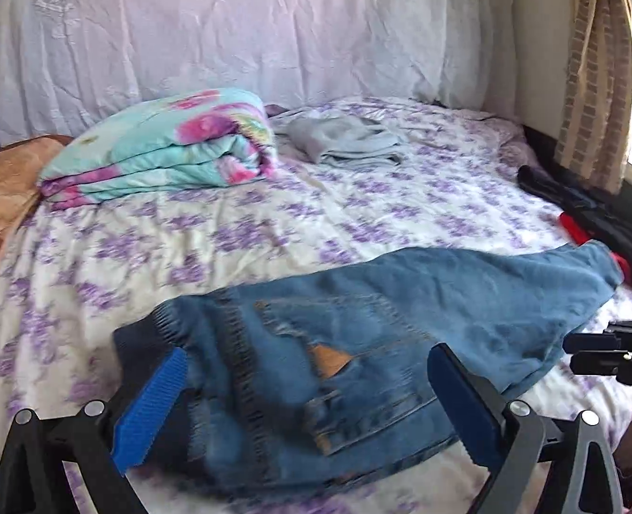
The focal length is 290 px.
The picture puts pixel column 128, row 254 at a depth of 29 cm.
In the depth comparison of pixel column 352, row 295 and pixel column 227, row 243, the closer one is pixel column 352, row 295.
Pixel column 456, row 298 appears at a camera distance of 25 cm.
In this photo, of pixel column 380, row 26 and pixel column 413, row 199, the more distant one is pixel column 380, row 26.
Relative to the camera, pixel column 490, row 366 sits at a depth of 19 cm.
